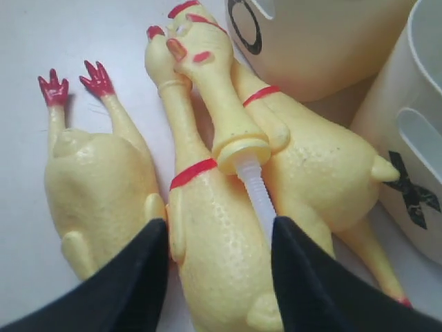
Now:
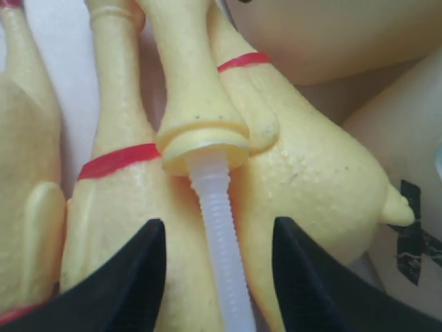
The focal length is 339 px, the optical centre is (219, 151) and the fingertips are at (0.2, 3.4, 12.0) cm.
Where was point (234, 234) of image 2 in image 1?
[268, 199]
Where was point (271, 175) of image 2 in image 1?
[289, 163]
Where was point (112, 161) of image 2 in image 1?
[188, 174]
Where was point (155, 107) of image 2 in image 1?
[210, 139]
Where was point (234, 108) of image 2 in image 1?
[256, 125]
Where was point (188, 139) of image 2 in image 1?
[229, 148]
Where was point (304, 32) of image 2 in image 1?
[299, 65]
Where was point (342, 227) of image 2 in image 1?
[342, 187]
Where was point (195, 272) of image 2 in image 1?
[251, 230]
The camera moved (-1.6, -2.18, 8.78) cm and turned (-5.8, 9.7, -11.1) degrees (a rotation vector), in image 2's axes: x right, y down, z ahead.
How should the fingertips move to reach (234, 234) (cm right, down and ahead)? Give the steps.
Same point in image 1: (268, 199)
Lens distortion: small
Without the rotation = (268, 199) rotated by (5.8, -9.7, 11.1) degrees = (204, 167)
Parallax in y = 167 - 234 = -67 px
Pixels from centre = 167 - 151 = 16 px
Depth = (focal length × move down - pixels from centre × move ahead) / parallax = (339 × (-2.18) - 16 × 8.78) / (-67) = (-739.02 - 140.48) / (-67) = -879.5 / (-67) = 13.1 cm
Right of the camera = (x - centre x) × depth / focal length = (234 - 219) × 13.1 / 339 = 0.6 cm
Down from the camera = (y - centre y) × depth / focal length = (234 - 151) × 13.1 / 339 = 3.2 cm
Offset = (right, down, depth) - fingertips = (0.6, 3.2, 13.1) - (0.2, 3.4, 12.0) = (0.4, -0.2, 1.1) cm
Between the fingers? maybe
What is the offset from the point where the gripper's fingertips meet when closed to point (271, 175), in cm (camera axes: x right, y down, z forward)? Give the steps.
Same point in image 1: (289, 163)
Lens distortion: small
Without the rotation = (289, 163) rotated by (5.8, -9.7, 11.1) degrees = (231, 136)
Parallax in x = 231 - 271 = -40 px
Pixels from centre = 231 - 219 = 12 px
Depth = (focal length × move right - pixels from centre × move ahead) / parallax = (339 × (-1.6) - 12 × 8.78) / (-40) = (-542.4 - 105.36) / (-40) = -647.76 / (-40) = 16.2 cm
Right of the camera = (x - centre x) × depth / focal length = (271 - 219) × 16.2 / 339 = 2.5 cm
Down from the camera = (y - centre y) × depth / focal length = (175 - 151) × 16.2 / 339 = 1.1 cm
Offset = (right, down, depth) - fingertips = (2.5, 1.1, 16.2) - (0.2, 3.4, 12.0) = (2.3, -2.3, 4.2) cm
Between the fingers? no
